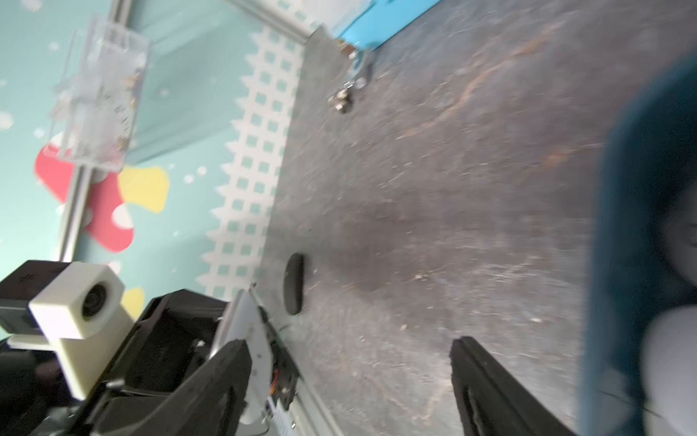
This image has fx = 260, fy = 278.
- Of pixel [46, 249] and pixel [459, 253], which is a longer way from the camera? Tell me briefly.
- Pixel [46, 249] is further away.
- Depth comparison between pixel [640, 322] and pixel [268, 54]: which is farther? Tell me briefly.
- Pixel [268, 54] is further away.
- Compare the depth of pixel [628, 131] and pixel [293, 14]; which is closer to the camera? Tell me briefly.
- That would be pixel [628, 131].
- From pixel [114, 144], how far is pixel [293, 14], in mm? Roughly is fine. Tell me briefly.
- roughly 547 mm
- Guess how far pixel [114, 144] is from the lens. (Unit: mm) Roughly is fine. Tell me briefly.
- It's roughly 500 mm from the lens.
